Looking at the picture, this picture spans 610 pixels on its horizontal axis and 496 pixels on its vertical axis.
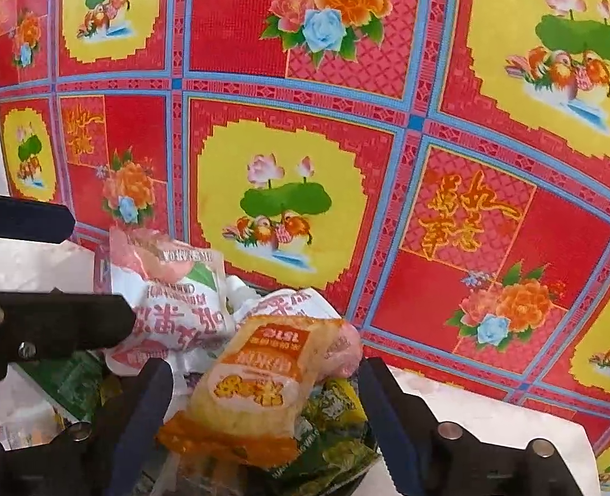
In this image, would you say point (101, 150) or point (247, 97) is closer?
point (247, 97)

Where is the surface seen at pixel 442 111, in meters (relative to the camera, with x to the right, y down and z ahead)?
(0.071, -0.070, 0.156)

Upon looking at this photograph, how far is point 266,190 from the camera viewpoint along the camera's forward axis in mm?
212

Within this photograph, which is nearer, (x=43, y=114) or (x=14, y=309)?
(x=14, y=309)

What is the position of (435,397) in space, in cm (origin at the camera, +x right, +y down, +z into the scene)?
(9.0, 9.7, 20.2)

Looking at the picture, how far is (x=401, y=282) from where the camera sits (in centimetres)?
21.1

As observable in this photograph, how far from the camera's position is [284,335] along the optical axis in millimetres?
150

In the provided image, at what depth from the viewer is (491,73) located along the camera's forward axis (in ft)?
0.45

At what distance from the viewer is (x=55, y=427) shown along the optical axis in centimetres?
12.2

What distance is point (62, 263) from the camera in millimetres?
252

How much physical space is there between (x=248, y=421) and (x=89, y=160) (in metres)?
0.26

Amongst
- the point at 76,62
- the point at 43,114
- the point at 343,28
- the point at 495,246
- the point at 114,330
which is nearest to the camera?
the point at 114,330

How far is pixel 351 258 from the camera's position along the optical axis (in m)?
0.21

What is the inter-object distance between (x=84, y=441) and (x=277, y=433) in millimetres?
62

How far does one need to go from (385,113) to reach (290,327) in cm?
11.8

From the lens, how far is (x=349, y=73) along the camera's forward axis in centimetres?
16.3

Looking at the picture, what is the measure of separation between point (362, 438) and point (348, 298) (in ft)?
0.33

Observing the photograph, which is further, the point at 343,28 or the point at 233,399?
the point at 343,28

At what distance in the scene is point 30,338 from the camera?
6.2 cm

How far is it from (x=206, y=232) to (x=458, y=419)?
0.719 feet

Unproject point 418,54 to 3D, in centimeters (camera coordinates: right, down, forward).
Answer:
(5.9, -9.7, 14.6)

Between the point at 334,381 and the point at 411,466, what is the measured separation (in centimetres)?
10.6

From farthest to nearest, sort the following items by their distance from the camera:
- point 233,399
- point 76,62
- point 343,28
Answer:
point 76,62 → point 343,28 → point 233,399
